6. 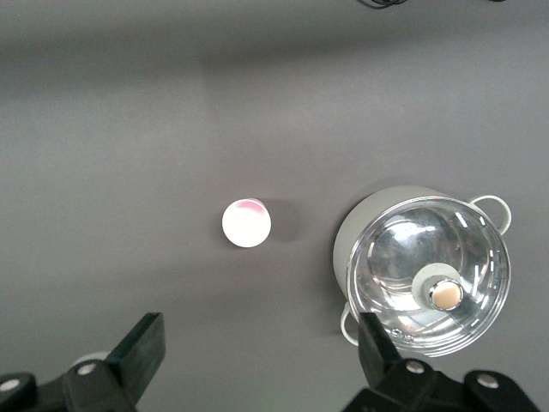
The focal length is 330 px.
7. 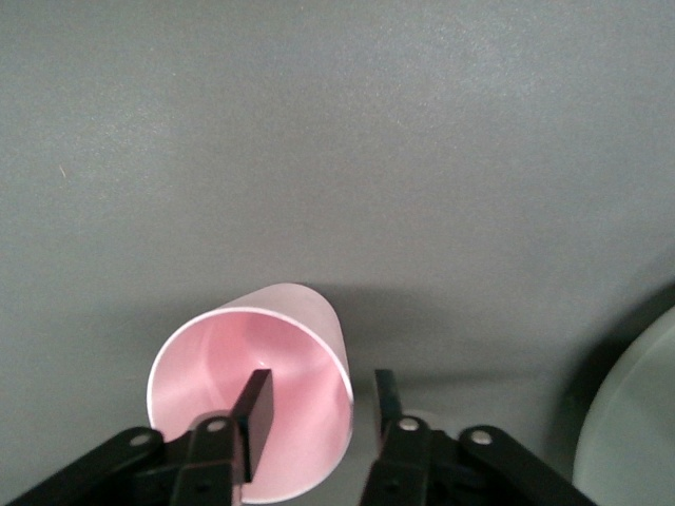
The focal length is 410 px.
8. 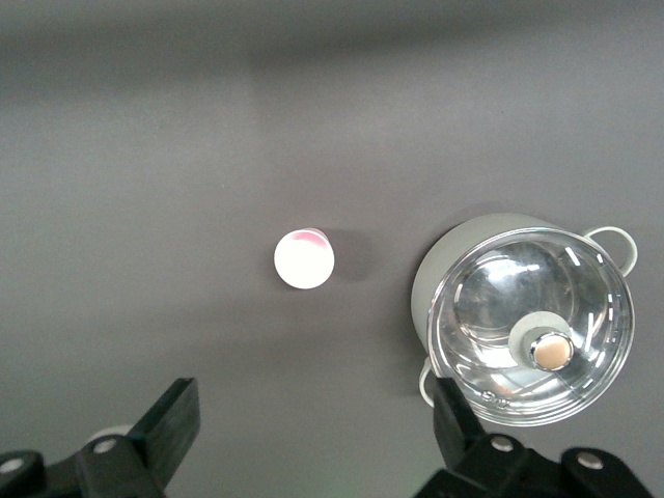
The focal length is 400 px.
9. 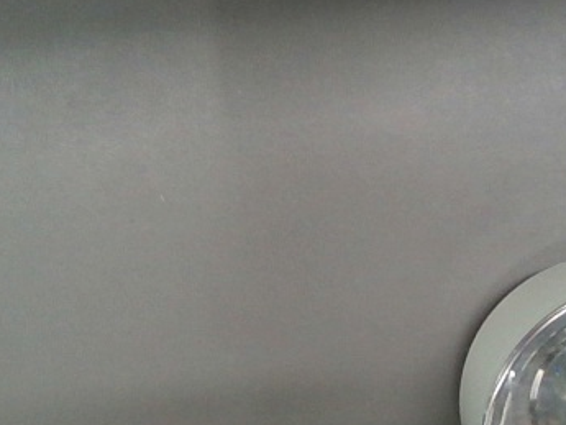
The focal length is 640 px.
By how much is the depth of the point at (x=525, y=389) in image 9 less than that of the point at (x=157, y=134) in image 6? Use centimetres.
8.4
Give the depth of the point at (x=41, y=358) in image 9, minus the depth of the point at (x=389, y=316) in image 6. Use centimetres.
8.3
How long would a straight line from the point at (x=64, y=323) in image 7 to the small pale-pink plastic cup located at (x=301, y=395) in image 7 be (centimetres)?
14.6
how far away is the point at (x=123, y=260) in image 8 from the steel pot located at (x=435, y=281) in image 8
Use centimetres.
45.7
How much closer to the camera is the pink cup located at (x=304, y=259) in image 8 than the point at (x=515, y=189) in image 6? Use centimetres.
8.2
